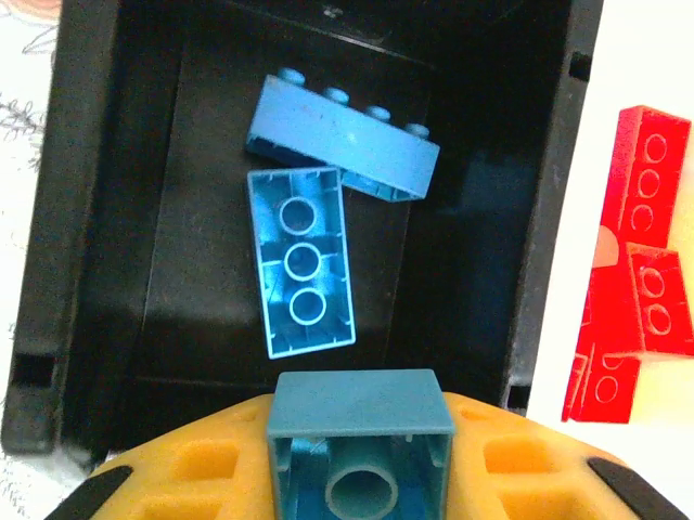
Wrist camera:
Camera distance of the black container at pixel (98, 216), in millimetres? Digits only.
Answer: 87
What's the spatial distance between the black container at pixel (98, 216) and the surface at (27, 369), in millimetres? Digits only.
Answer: 33
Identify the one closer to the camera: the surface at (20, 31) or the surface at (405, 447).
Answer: surface at (405, 447)
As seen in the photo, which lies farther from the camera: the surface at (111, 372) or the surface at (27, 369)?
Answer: surface at (111, 372)
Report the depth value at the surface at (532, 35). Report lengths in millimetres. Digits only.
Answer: 122
